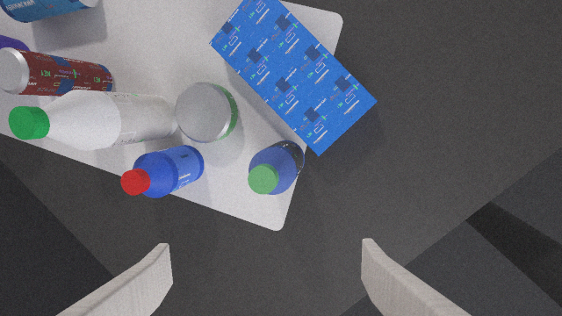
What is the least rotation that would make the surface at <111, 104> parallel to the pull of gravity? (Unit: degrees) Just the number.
0
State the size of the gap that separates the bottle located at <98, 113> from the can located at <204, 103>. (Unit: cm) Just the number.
1.4
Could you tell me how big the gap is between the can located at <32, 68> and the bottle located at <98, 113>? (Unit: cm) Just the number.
5.5
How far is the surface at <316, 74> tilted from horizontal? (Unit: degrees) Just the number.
0
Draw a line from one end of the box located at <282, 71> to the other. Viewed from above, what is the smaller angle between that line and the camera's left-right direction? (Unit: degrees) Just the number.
45
